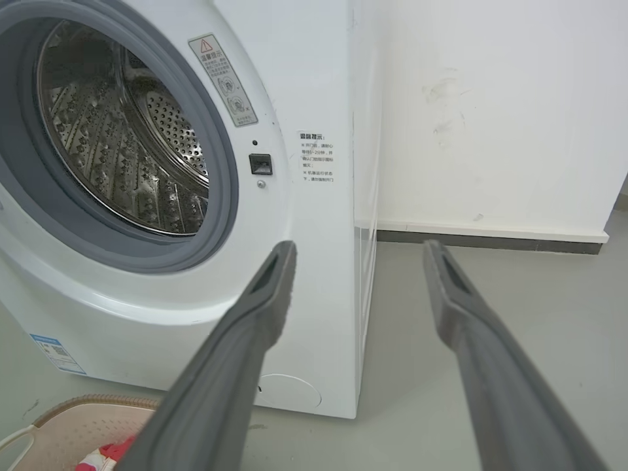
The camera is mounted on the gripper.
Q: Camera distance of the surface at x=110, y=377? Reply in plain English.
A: The surface at x=110, y=377 has a depth from the camera of 66.0 centimetres.
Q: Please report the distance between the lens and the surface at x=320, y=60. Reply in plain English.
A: The camera sees the surface at x=320, y=60 at a depth of 25.9 centimetres.
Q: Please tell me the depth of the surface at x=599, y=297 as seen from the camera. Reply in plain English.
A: The distance between the lens and the surface at x=599, y=297 is 72.9 centimetres.
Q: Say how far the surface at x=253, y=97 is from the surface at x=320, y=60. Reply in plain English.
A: Straight-line distance, the surface at x=253, y=97 to the surface at x=320, y=60: 8.0 centimetres.
